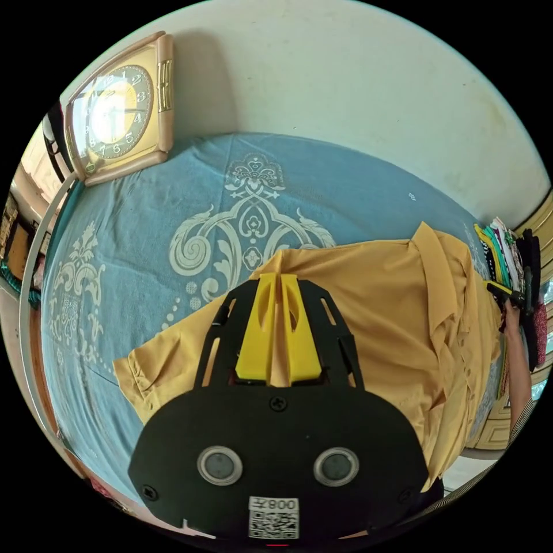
Tell me how far into the scene pixel (413, 228) sits, measured from the camera. [m] Answer: 0.269
Distance from pixel (311, 379) to pixel (273, 178) in m? Answer: 0.310
At what distance from the camera does pixel (400, 196) appear in m? Answer: 0.299
Can you tell how far pixel (139, 281) is from the camera in m? Answer: 0.188
Determine the additional camera distance of pixel (180, 283) over pixel (311, 379). [m] Answer: 0.133
is the camera less than 0.1 metres away from pixel (273, 178) Answer: Nope
